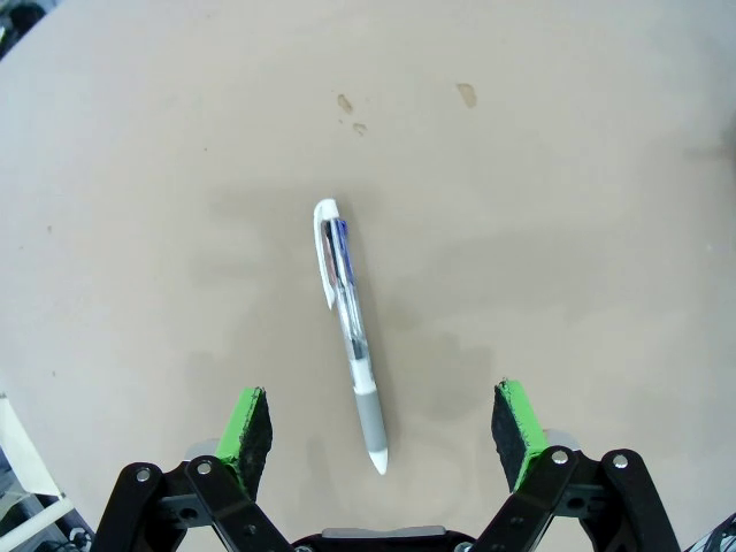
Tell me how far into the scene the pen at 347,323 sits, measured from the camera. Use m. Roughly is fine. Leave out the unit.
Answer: 0.19
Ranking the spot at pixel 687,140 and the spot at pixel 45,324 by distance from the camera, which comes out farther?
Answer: spot at pixel 45,324
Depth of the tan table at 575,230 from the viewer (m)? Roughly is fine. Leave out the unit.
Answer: 0.19
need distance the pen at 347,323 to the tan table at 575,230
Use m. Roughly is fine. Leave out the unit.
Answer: 0.12
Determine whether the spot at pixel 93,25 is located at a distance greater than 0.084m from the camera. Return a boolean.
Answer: True
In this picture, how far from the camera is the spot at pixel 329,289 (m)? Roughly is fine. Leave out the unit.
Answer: 0.19
